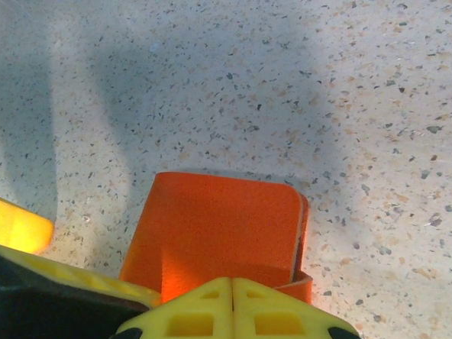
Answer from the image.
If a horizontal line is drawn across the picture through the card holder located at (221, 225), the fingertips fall below it.
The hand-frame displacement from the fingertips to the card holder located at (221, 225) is 0.00 metres to the left, 0.01 metres up and 0.02 metres forward.
